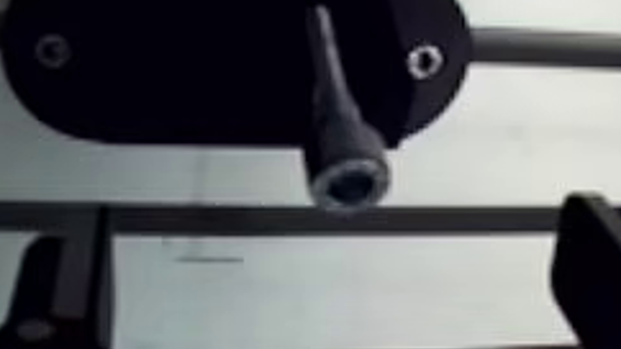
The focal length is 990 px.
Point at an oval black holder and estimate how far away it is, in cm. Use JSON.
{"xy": [162, 47], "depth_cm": 20.5}
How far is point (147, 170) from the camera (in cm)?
23.8
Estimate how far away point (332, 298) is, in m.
0.260
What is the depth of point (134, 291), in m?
0.255
